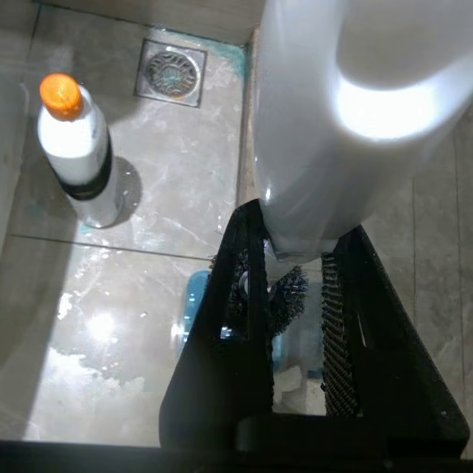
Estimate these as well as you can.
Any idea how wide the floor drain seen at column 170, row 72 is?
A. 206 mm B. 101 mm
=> B. 101 mm
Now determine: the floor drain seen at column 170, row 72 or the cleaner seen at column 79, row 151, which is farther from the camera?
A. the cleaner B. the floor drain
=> B. the floor drain
